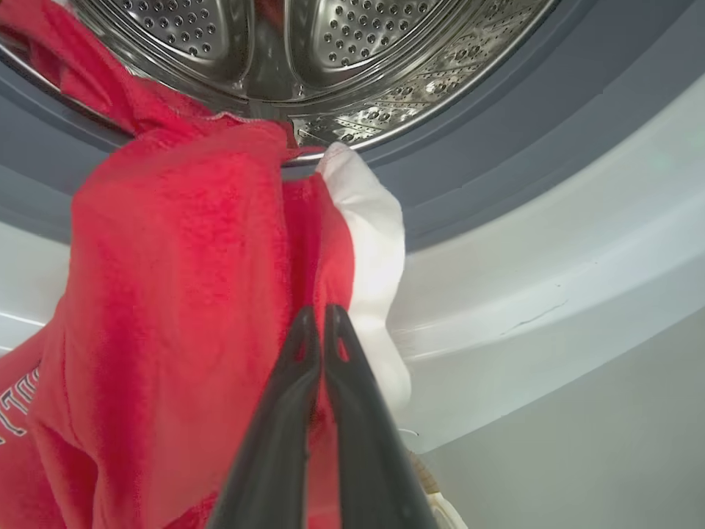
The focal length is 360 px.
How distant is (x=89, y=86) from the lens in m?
0.154

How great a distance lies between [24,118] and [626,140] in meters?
0.251

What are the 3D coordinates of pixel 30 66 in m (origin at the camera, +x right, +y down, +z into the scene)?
(-0.155, -0.096, 0.151)

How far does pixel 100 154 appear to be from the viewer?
16.9 centimetres

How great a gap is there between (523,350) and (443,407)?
0.115 meters

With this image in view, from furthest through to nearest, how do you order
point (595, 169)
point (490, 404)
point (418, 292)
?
point (490, 404) → point (418, 292) → point (595, 169)

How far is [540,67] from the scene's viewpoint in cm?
14.3

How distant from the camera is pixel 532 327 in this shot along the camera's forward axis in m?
0.207

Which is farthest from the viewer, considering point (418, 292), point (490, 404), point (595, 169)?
point (490, 404)

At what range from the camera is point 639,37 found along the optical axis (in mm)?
114

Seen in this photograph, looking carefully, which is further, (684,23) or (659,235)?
(659,235)

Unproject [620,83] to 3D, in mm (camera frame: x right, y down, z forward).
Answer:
(86, -58, 119)

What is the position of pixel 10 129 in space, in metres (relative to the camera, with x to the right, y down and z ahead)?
(-0.146, -0.058, 0.135)

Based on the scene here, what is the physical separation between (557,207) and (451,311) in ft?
0.260

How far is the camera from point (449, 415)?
0.341 metres

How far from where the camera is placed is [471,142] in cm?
15.8

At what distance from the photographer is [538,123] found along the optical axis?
0.137 meters

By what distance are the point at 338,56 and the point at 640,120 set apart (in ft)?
1.204

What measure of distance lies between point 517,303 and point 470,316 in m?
0.025

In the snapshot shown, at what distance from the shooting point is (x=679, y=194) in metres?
0.160

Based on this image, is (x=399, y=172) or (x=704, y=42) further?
(x=399, y=172)

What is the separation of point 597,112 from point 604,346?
173 millimetres

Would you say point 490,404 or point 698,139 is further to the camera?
point 490,404
